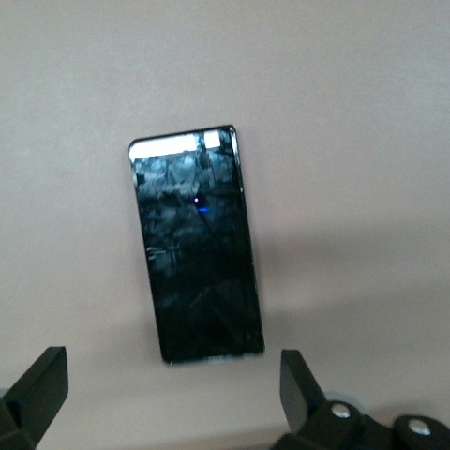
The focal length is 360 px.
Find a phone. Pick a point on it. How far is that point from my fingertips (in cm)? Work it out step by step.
Where the fingertips would meet: pixel (177, 358), depth ≈ 16.4 cm
Phone: pixel (187, 178), depth ≈ 24.1 cm
Forward = object depth − fingertip depth = 24.1 − 16.4 = 7.7 cm
Right of the fingertips ≈ 0.1 cm
Down from the fingertips ≈ -9.2 cm
Total distance = √(forward² + right² + down²) = √(7.7² + 0.1² + (-9.2)²) = 12.0 cm
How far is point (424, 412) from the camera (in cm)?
26.6
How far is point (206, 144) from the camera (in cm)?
23.9
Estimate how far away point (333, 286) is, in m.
0.257
